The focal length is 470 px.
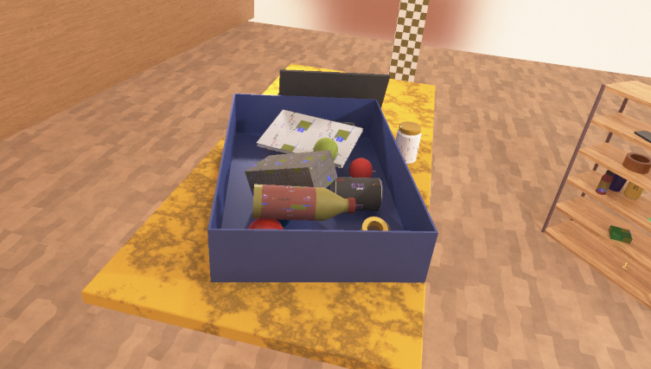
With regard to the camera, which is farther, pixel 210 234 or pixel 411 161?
pixel 411 161

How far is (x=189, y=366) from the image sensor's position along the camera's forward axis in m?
1.656

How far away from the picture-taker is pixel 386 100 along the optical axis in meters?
1.659

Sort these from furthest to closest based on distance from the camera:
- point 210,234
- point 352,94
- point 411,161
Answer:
point 352,94, point 411,161, point 210,234

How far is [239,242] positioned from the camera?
2.651 ft

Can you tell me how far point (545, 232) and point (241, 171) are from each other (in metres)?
1.933

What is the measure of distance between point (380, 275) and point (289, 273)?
170 mm

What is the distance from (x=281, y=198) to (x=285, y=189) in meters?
0.023

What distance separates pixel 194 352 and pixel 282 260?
1.063 meters

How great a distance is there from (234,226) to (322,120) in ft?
1.289

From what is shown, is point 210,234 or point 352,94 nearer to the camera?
point 210,234

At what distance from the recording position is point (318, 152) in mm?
1028

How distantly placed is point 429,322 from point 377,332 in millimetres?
1221

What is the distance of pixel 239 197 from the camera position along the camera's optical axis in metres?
1.077

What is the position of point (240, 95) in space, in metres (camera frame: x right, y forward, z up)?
(-0.233, 1.289, 0.244)

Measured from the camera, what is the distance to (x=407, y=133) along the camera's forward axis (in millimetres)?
1230

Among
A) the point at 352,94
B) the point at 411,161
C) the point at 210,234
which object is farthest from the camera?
the point at 352,94

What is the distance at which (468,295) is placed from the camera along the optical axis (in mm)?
2072

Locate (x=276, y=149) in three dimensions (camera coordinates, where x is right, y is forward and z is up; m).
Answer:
(-0.121, 1.151, 0.086)

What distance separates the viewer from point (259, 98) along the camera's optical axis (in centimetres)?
129.9

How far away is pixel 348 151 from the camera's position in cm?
113.8

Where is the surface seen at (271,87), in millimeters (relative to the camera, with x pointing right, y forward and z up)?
(-191, 1671, 347)
